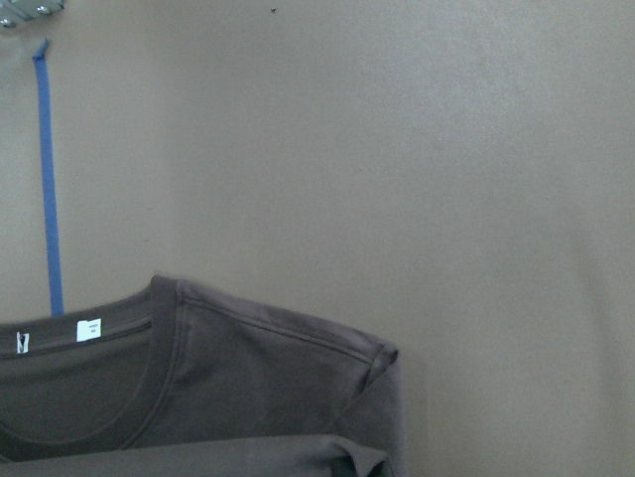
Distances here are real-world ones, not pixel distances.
### The point at (463, 251) is how far from the point at (612, 210)?
~8.2 cm

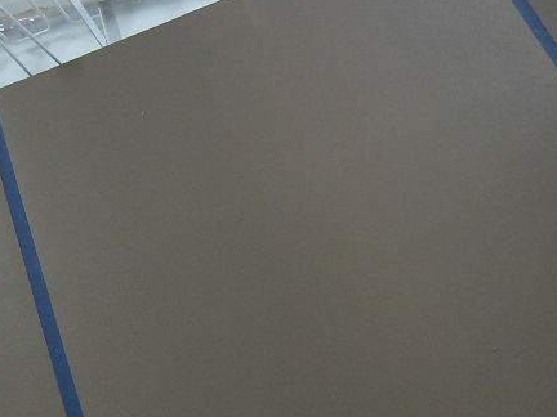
### The point at (168, 241) is how far from the point at (476, 151)?
~22.5 cm

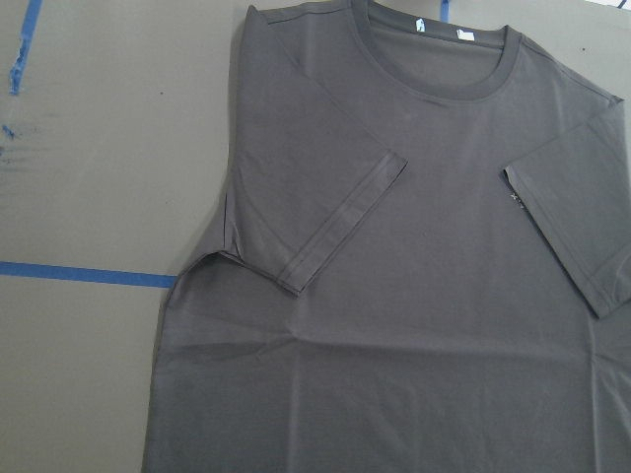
### The point at (435, 248) is how far from the point at (192, 384)?
~24.2 cm

